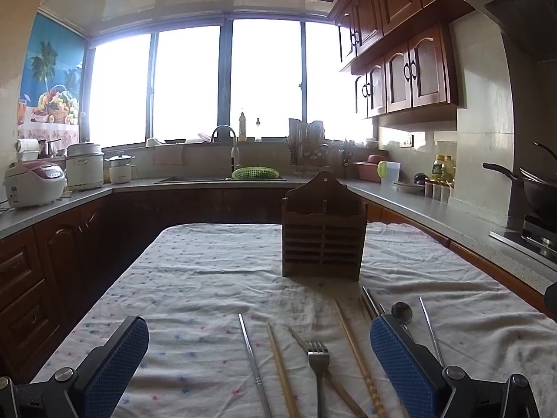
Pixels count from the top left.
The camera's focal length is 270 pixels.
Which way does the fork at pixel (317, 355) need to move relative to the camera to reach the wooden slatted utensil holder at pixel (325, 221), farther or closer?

farther

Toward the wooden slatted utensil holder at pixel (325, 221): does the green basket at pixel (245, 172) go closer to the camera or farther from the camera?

closer

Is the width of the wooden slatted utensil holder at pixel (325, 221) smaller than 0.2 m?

Yes

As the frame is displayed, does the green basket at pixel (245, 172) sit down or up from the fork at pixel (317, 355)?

up

